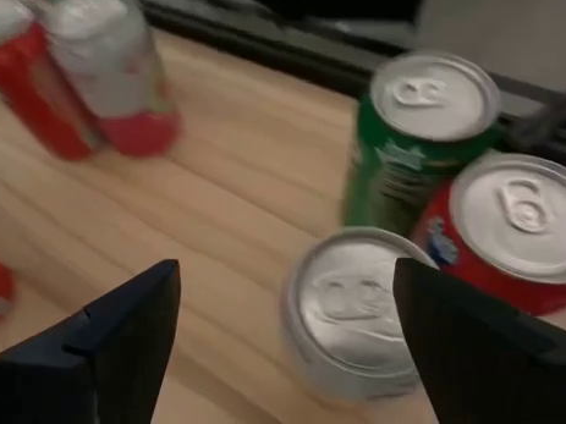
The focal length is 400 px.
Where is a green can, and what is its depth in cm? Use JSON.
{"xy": [412, 143], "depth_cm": 17.5}
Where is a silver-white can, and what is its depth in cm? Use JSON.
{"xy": [353, 308], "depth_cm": 14.5}
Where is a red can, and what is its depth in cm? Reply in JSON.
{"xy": [516, 236], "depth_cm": 14.4}
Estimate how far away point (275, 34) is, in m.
0.373
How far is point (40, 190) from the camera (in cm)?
33.1
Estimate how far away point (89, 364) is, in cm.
5.7
